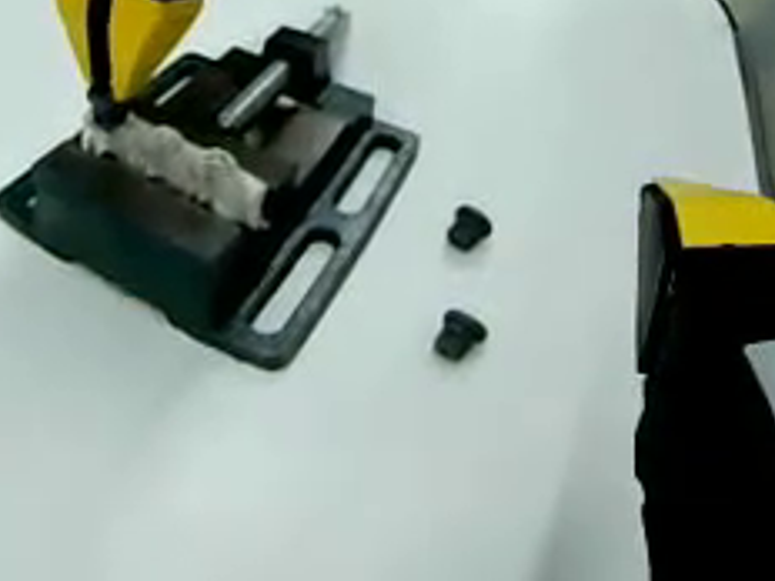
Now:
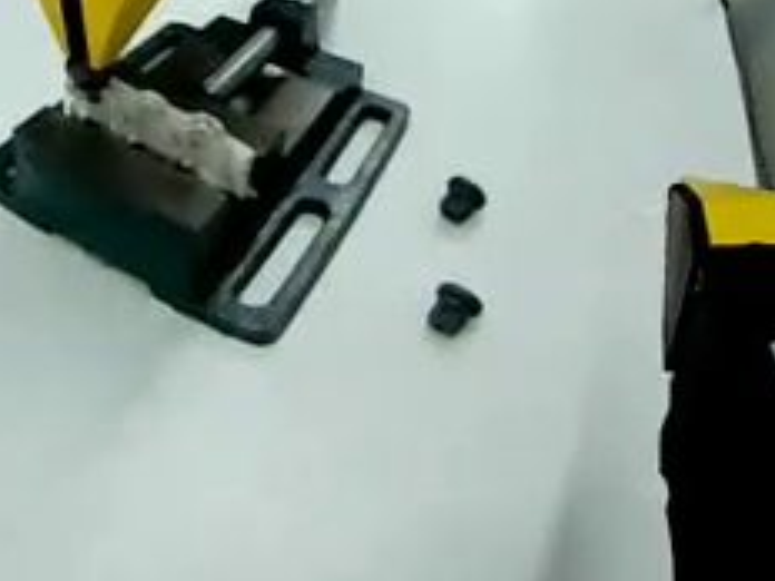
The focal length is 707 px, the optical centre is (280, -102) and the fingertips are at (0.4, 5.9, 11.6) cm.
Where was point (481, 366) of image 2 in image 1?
[484, 389]
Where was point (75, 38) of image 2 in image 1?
[99, 70]
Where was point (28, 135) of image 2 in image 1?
[48, 167]
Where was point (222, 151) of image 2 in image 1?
[235, 185]
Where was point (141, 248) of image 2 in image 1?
[159, 277]
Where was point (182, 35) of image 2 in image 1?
[197, 65]
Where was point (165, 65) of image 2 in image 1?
[181, 96]
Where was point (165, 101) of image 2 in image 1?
[181, 137]
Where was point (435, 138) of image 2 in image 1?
[444, 167]
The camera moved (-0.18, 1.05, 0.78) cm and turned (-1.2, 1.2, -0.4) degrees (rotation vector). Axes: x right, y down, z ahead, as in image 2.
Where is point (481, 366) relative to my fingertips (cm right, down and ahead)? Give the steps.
Same point in image 1: (484, 389)
Lens distortion: too large to triangulate
Estimated depth ~ 19.8 cm
Right of the camera ~ 6.9 cm
Down from the camera ~ 16.2 cm
Offset = (right, down, depth) - fingertips = (6.9, 16.2, 19.8) - (0.4, 5.9, 11.6) = (6.5, 10.3, 8.2) cm
Is that point where the fingertips would close? no
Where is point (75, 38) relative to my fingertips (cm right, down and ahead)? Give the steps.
Same point in image 1: (99, 70)
Lens distortion: too large to triangulate
Estimated depth ~ 23.5 cm
Right of the camera ~ -7.1 cm
Down from the camera ~ 4.9 cm
Offset = (right, down, depth) - fingertips = (-7.1, 4.9, 23.5) - (0.4, 5.9, 11.6) = (-7.5, -1.0, 11.9) cm
Is that point where the fingertips would close? no
